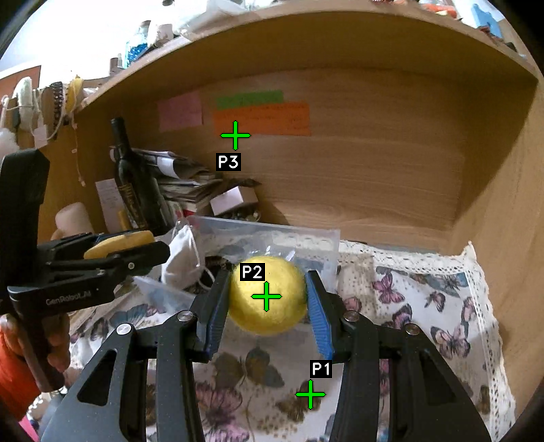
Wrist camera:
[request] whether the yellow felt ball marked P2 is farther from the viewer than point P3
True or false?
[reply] false
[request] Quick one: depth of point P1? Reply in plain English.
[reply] Somewhere near 0.154 m.
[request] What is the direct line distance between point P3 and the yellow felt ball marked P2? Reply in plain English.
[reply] It comes to 0.378 m.
